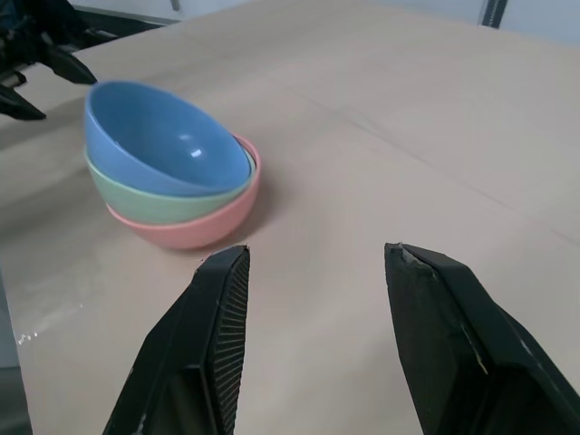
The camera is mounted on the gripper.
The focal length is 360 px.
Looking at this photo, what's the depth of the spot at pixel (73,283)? roughly 281mm
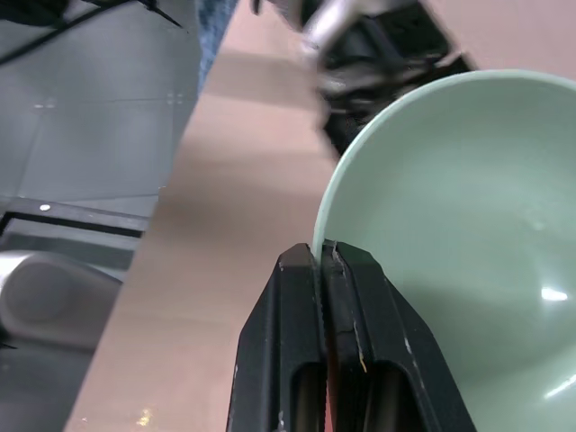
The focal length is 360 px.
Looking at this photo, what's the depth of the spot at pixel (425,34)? roughly 163mm
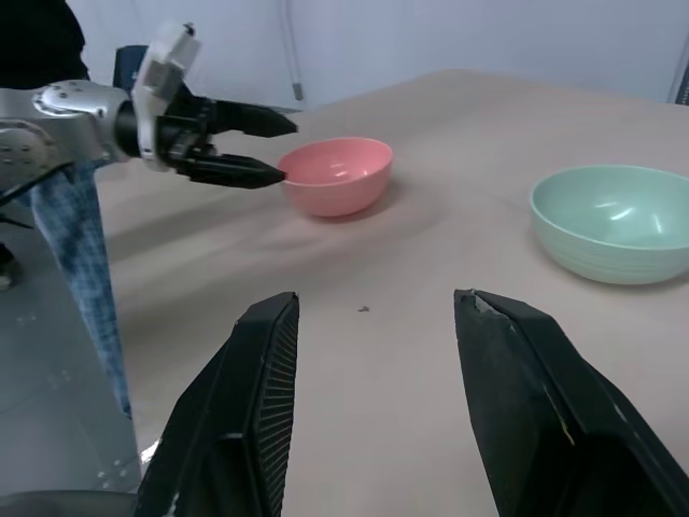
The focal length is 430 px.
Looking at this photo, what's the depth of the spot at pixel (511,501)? roughly 68mm
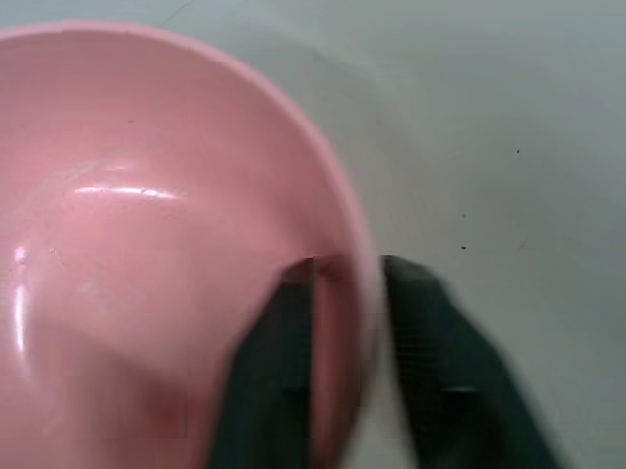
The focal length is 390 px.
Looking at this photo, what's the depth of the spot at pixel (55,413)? roughly 110mm
